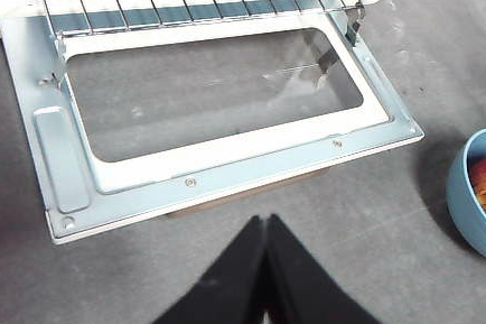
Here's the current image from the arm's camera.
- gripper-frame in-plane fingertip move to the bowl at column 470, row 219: Right 16.0 centimetres, down 15.3 centimetres.
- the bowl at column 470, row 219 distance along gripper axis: 24.0 centimetres.
